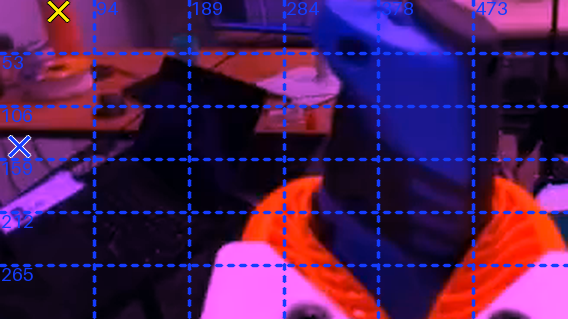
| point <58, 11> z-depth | 193 centimetres |
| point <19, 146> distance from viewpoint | 254 centimetres |
